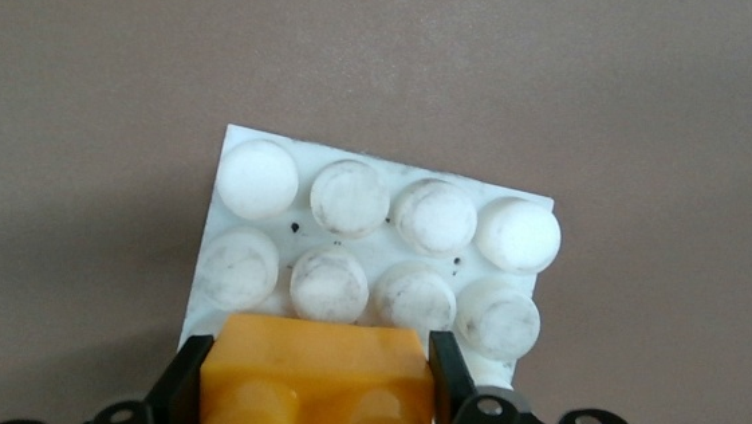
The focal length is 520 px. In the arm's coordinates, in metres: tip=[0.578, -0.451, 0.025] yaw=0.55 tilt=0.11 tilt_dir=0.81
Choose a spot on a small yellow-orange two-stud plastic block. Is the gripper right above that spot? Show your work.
Small yellow-orange two-stud plastic block: pixel (314, 395)
Going straight down, the gripper lands at: (322, 355)
Offset right in the image ≈ -0.003 m
Offset up in the image ≈ 0.002 m
Image right, in the arm's axes = (cos(yaw), sin(yaw)) = (cos(0.55), sin(0.55)) = (0.853, 0.523)
Image up, in the arm's axes = (-sin(yaw), cos(yaw)) = (-0.523, 0.853)
Move = offset right × image right + offset up × image up = -0.003 × (0.853, 0.523) + 0.002 × (-0.523, 0.853) = (-0.004, 0.000) m
Target = tip + move = (0.578, -0.451) + (-0.004, 0.000) = (0.574, -0.451) m
Distance to move = √((-0.004)² + 0.000²) = 0.004 m
Lined up (within 0.02 m)? 0.004 < 0.02, so yes
